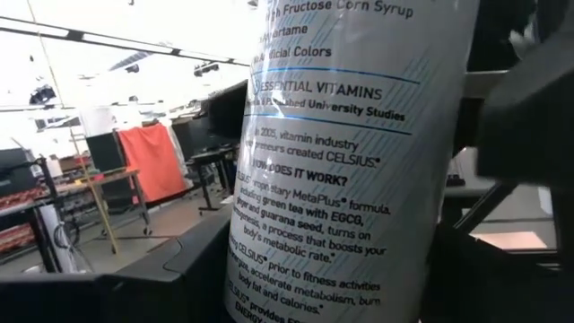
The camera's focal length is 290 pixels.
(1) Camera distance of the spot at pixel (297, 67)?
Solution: 0.06 m
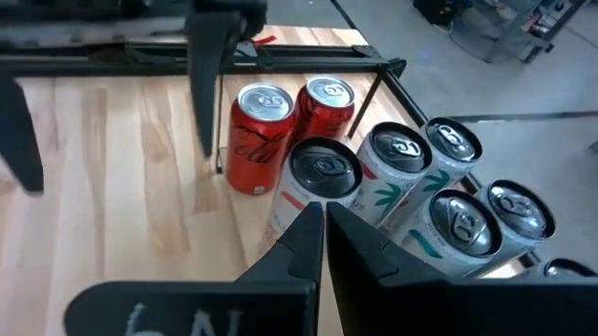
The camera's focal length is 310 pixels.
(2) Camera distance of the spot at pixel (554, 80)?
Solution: 2.97 m
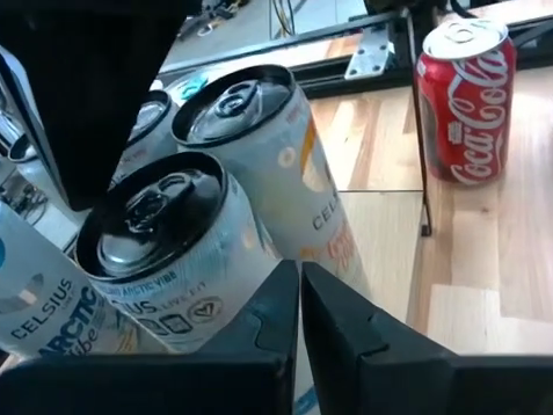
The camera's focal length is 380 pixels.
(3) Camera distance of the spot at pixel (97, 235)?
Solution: 0.12 m
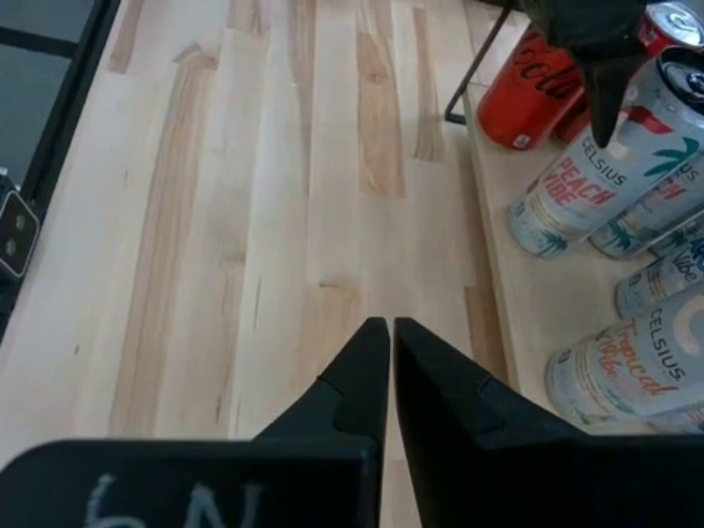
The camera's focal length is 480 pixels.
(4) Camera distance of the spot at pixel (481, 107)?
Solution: 0.41 m
